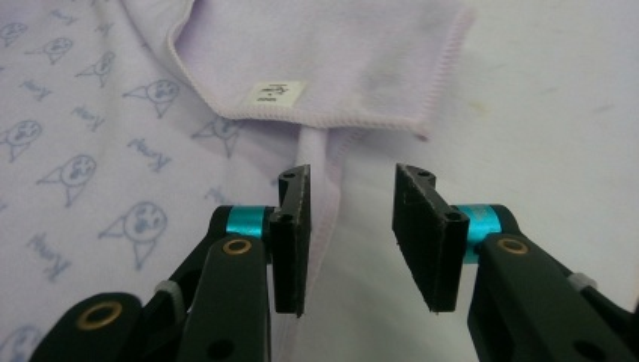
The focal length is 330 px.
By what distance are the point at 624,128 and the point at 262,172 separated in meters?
0.161

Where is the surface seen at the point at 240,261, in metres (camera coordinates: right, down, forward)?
(-0.016, 0.016, 0.065)

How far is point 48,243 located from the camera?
5.61 inches

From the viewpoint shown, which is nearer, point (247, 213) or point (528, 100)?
point (247, 213)

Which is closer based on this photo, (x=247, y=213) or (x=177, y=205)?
(x=247, y=213)

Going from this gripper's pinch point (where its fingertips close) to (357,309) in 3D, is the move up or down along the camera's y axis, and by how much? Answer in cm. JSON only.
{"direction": "down", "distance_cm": 3.9}

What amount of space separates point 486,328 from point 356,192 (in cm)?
7.9

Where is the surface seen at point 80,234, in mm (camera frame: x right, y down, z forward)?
(-105, 24, 143)

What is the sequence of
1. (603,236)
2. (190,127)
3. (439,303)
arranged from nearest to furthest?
(439,303), (603,236), (190,127)

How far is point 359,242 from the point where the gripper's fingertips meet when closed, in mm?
25

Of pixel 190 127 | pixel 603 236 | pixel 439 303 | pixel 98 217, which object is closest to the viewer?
pixel 439 303

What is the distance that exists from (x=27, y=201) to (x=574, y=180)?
24.5 cm

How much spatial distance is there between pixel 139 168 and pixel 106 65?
3.71 inches

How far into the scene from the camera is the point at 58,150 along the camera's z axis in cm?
17.1

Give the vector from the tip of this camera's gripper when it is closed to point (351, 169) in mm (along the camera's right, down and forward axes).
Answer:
(6, -11, 33)

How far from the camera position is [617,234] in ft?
0.397

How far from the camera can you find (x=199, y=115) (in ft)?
0.566

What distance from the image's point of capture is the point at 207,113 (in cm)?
17.3

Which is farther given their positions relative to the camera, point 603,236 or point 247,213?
point 603,236

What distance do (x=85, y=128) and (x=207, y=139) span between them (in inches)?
2.89

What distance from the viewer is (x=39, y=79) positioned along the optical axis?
0.676 ft

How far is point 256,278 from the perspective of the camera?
0.198ft

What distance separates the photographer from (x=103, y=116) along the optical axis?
7.10 inches

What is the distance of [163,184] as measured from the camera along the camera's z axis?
15.2 centimetres

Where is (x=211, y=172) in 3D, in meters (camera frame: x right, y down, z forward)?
(-0.050, -0.004, 0.153)

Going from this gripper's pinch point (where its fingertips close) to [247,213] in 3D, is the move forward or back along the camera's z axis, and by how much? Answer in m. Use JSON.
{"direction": "back", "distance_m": 0.030}

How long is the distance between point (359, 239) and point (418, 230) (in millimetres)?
47
